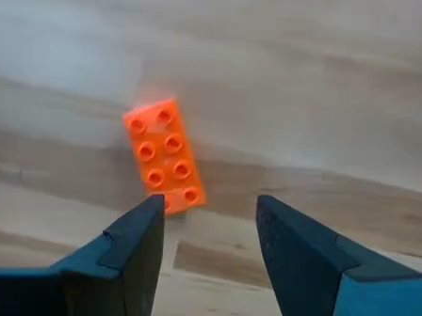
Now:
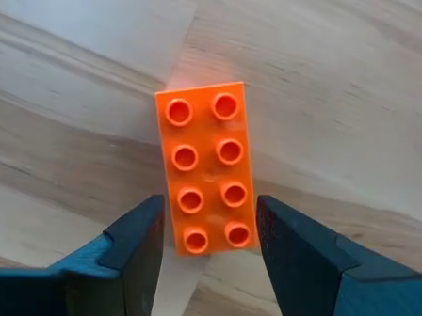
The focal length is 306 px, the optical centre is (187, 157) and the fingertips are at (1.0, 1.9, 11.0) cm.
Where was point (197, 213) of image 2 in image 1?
[160, 185]
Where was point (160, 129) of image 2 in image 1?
[129, 137]
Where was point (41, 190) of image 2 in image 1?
[56, 189]
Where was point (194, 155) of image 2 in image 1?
[151, 150]
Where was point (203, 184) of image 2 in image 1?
[160, 167]
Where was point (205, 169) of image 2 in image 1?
[160, 157]
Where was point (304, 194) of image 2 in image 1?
[246, 166]
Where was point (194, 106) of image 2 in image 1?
[146, 119]
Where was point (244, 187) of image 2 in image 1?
[187, 164]
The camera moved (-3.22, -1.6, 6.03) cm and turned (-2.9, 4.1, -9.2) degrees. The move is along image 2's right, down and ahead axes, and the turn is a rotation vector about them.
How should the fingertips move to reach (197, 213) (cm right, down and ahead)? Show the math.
Match in image 1: (160, 185)
Lens distortion: small
Without the rotation = (160, 185) rotated by (2.9, -4.1, 9.2) degrees = (135, 163)
Shift in x = 135 − 197 = -62 px
Pixels from centre = 135 − 187 = -52 px
Depth = (focal length × move right − pixels from centre × move ahead) ÷ shift = (306 × (-3.22) − (-52) × 6.03) ÷ (-62) = (-985.32 − (-313.56)) ÷ (-62) = -671.76 ÷ (-62) = 10.8 cm
Right of the camera = (x − centre x) × depth ÷ focal length = (197 − 187) × 10.8 ÷ 306 = 0.4 cm
Down from the camera = (y − centre y) × depth ÷ focal length = (213 − 157) × 10.8 ÷ 306 = 2.0 cm
From the fingertips = (right, down, depth) − fingertips = (0.4, 2.0, 10.8) − (1.0, 1.9, 11.0) = (-0.6, 0.1, -0.2) cm
Between the fingers? yes
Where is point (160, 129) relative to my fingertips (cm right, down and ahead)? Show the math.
Match in image 1: (129, 137)
Lens distortion: small
Without the rotation = (129, 137) rotated by (2.9, -4.1, 9.2) degrees = (111, 110)
Shift in x = 111 − 160 = -49 px
Pixels from centre = 111 − 187 = -76 px
Depth = (focal length × move right − pixels from centre × move ahead) ÷ shift = (306 × (-3.22) − (-76) × 6.03) ÷ (-49) = (-985.32 − (-458.28)) ÷ (-49) = -527.04 ÷ (-49) = 10.8 cm
Right of the camera = (x − centre x) × depth ÷ focal length = (160 − 187) × 10.8 ÷ 306 = -1.0 cm
Down from the camera = (y − centre y) × depth ÷ focal length = (129 − 157) × 10.8 ÷ 306 = -1.0 cm
From the fingertips = (right, down, depth) − fingertips = (-1.0, -1.0, 10.8) − (1.0, 1.9, 11.0) = (-2.0, -2.9, -0.2) cm
Between the fingers? no
